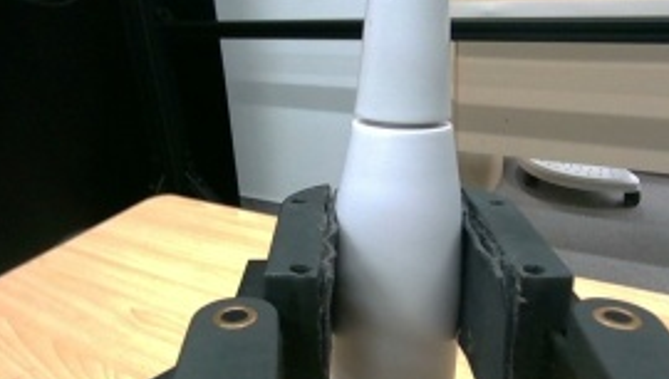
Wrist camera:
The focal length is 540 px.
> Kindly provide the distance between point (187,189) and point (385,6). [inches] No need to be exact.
Somewhere around 60 in.
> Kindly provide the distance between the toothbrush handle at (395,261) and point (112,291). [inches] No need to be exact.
Somewhere around 17 in.
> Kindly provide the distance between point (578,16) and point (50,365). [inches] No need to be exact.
Somewhere around 40 in.
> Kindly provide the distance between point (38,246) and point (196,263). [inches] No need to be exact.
Somewhere around 42 in.
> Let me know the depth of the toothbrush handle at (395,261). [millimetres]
Roughly 91 mm.
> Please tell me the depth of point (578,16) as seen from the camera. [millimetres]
I'd estimate 1016 mm.
